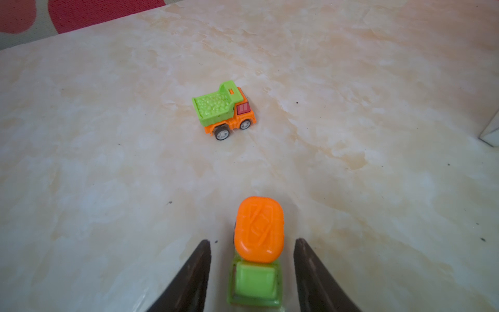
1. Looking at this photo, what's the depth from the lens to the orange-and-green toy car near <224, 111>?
It's roughly 138 millimetres from the lens.
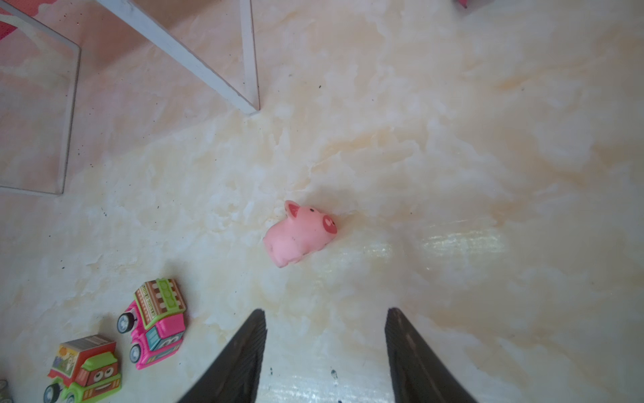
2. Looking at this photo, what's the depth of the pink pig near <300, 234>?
It's roughly 137 millimetres from the lens.
